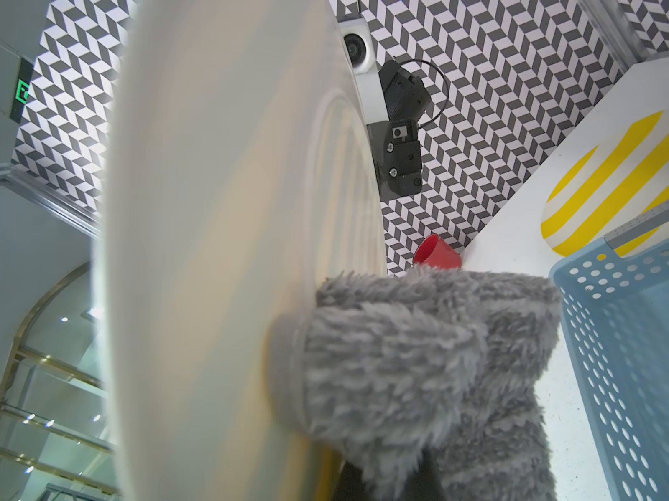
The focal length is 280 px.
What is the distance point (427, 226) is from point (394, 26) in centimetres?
39.9

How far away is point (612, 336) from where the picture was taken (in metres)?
0.268

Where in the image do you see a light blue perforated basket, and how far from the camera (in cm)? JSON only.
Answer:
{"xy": [666, 347], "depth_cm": 22.6}

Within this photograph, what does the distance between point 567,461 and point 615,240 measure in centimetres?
21.9

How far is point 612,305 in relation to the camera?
284 mm

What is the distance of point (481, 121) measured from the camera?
0.591m

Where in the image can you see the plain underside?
(209, 216)

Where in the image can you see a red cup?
(436,253)

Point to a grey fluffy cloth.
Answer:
(419, 355)

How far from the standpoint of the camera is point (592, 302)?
30.2 centimetres

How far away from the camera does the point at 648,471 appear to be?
19.3 centimetres

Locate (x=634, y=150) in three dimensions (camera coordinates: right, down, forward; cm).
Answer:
(45.3, -14.1, 37.9)

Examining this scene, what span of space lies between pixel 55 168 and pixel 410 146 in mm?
822

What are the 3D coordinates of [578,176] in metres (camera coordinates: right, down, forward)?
(0.427, -0.121, 0.448)

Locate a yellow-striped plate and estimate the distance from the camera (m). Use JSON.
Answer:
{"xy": [627, 173], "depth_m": 0.367}

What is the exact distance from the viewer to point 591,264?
0.291 metres

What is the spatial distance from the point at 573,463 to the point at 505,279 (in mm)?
316

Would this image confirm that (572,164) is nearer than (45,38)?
Yes

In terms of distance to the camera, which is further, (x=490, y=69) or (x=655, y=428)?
(x=490, y=69)

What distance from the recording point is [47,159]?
0.696m

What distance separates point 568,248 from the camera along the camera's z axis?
387mm

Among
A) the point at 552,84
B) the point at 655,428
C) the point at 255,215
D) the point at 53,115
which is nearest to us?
the point at 255,215
